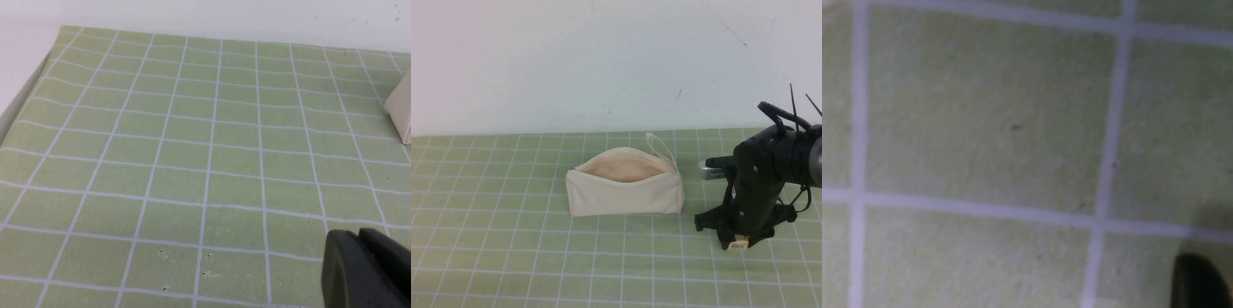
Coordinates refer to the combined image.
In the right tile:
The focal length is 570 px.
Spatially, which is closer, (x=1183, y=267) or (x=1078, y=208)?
(x=1183, y=267)

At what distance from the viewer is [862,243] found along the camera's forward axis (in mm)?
132

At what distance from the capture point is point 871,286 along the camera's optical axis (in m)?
0.135

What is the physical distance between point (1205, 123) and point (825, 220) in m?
0.085

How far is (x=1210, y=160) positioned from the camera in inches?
4.86

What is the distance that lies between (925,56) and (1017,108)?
0.071 ft

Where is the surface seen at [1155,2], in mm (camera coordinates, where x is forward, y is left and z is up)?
(115, -26, 31)

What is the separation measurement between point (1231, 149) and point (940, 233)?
0.067 meters

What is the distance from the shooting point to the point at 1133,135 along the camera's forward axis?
0.402 feet

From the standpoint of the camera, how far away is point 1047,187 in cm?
12.6

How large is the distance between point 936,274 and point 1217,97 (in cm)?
7.4

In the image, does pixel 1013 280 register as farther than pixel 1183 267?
Yes

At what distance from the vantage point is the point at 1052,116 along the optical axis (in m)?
0.122

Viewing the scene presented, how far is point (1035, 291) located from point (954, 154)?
0.123 feet

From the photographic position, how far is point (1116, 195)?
0.126 metres

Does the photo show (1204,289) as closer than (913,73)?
Yes

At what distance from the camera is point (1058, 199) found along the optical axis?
0.417 ft

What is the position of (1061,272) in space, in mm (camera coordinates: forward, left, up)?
(132, -8, -27)

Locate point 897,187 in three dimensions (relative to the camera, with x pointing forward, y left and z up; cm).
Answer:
(12.7, 2.8, -0.7)

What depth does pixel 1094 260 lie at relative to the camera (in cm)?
13.1
